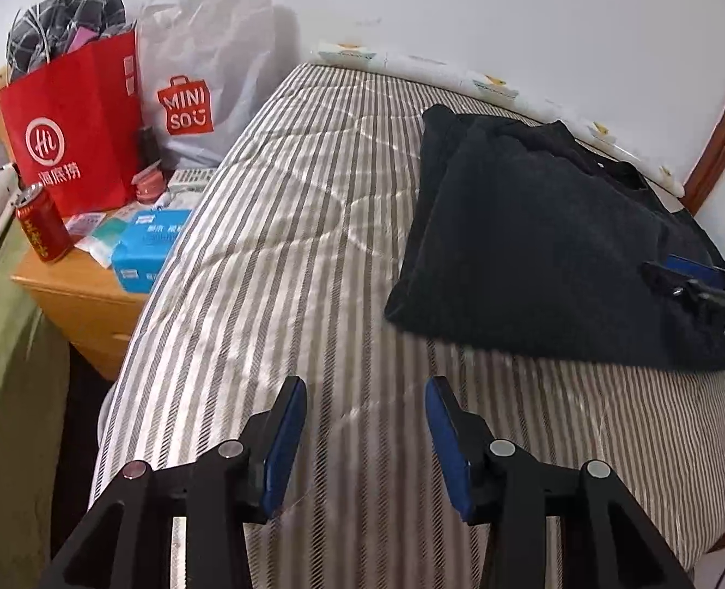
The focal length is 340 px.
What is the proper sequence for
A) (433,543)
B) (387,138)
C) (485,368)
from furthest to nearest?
1. (387,138)
2. (485,368)
3. (433,543)

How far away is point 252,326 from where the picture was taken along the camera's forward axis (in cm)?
15.0

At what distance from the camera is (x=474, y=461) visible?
0.073 m

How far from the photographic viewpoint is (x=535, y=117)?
1.520 ft

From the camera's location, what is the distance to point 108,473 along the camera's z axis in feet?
0.305

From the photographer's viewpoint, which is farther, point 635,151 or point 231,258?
point 635,151

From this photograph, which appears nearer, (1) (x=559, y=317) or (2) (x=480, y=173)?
(1) (x=559, y=317)

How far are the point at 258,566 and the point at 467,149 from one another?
29.7 centimetres

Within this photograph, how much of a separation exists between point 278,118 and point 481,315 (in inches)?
10.47

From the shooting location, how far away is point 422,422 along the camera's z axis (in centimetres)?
13.5

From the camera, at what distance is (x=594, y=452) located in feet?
0.436

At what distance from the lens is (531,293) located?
0.544ft

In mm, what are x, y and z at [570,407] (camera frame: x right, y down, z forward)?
(112, 61, 149)

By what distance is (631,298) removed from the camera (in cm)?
17.1

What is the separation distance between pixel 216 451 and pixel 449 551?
0.098 m

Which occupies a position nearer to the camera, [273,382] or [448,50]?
[273,382]

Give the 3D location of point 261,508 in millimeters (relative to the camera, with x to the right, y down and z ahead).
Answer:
(-23, 47, 61)

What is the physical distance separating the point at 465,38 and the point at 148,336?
58.7 cm

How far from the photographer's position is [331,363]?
5.70 inches

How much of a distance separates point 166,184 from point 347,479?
50.6cm

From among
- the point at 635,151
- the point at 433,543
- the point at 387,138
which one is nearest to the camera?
the point at 433,543

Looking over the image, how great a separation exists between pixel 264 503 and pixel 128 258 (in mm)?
339

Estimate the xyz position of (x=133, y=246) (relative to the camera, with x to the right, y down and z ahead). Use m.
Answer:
(-0.251, -0.053, 0.304)
